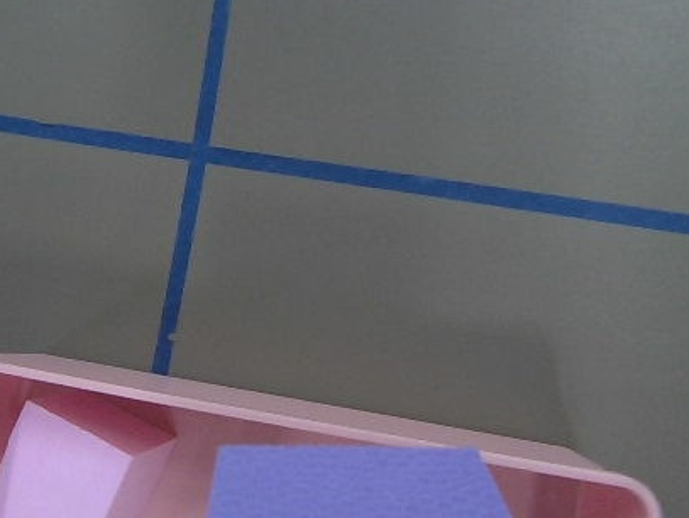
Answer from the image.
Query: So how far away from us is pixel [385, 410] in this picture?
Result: 16 inches or so.
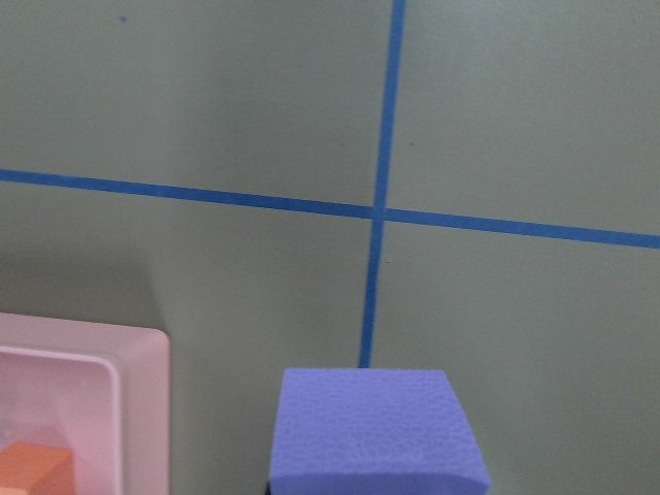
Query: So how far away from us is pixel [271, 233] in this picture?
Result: 16 inches or so.
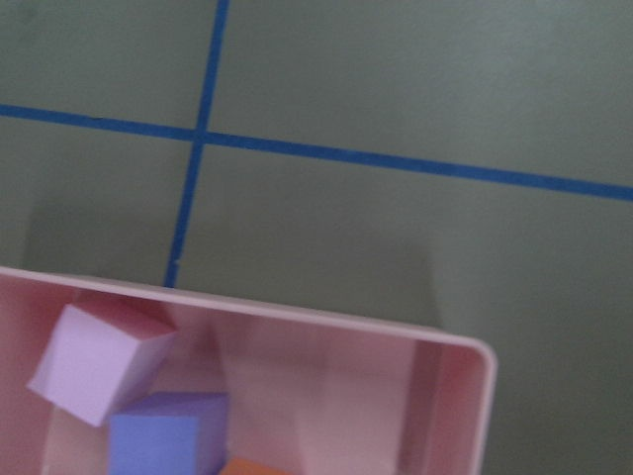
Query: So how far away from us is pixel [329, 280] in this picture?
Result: 14 inches or so.
